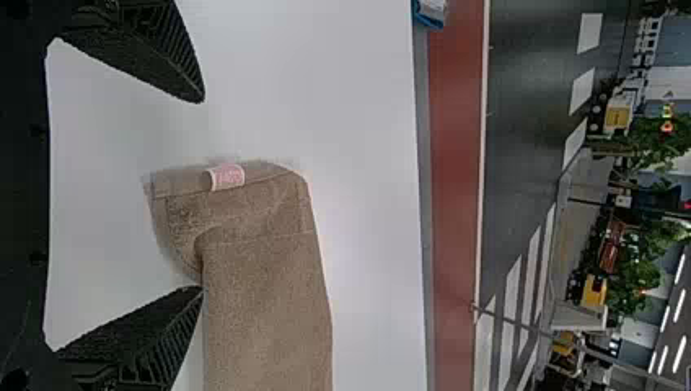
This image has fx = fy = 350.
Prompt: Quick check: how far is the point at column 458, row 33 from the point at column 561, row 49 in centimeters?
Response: 312.4 centimetres

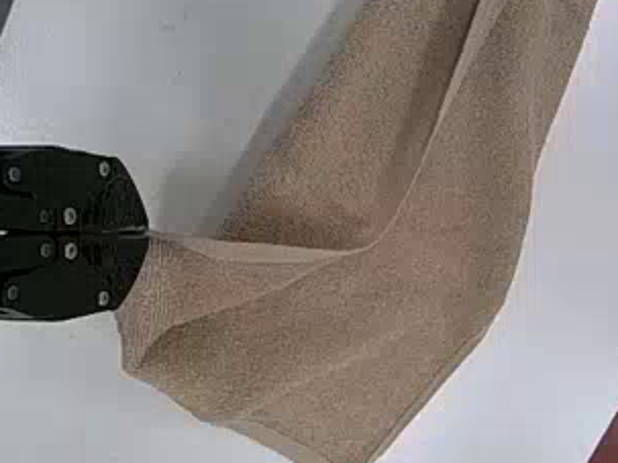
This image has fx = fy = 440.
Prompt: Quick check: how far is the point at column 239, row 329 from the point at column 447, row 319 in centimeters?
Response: 16.4 centimetres

